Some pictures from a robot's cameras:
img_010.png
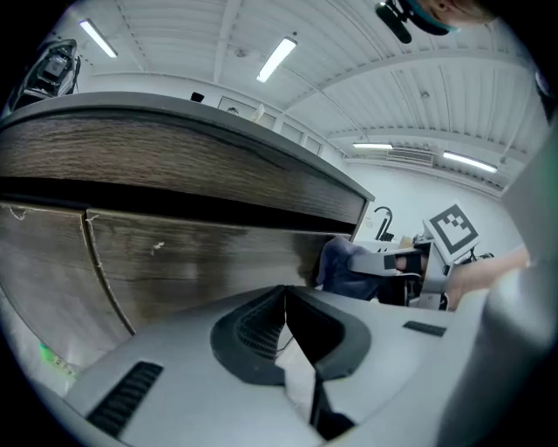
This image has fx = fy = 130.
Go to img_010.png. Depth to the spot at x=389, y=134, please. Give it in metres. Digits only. 2.22
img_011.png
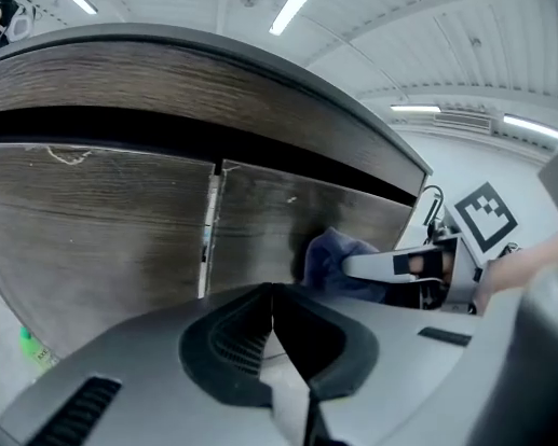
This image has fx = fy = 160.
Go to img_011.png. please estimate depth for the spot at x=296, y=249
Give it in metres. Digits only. 0.20
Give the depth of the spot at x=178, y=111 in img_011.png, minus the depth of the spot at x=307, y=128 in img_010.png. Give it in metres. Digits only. -3.53
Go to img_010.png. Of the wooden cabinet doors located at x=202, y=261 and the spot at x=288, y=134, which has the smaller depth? wooden cabinet doors located at x=202, y=261
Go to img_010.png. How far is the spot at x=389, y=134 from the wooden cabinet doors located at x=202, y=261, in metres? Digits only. 3.96
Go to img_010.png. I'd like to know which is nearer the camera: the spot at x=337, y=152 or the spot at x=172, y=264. spot at x=172, y=264
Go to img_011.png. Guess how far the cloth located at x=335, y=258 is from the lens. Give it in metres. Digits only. 0.19
